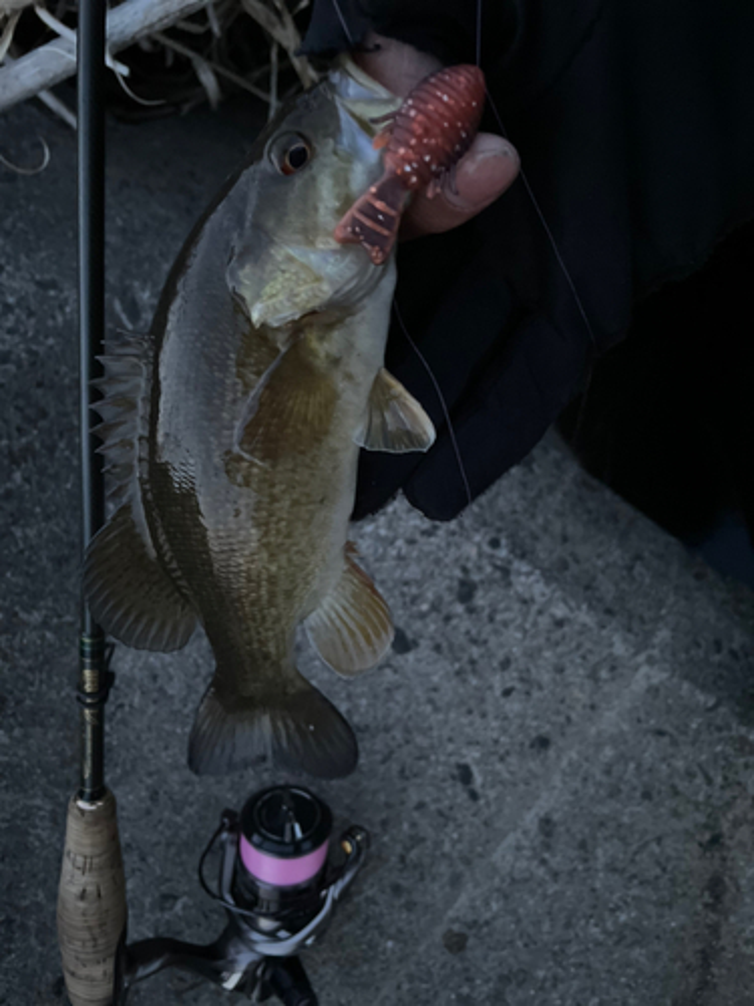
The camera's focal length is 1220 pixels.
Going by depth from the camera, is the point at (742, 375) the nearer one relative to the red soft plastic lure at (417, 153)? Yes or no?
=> no
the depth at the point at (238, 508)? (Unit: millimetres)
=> 465 millimetres
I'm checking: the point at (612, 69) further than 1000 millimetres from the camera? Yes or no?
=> no
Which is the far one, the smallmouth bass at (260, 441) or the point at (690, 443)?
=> the point at (690, 443)
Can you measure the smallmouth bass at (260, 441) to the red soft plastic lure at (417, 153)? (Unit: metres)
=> 0.121 metres
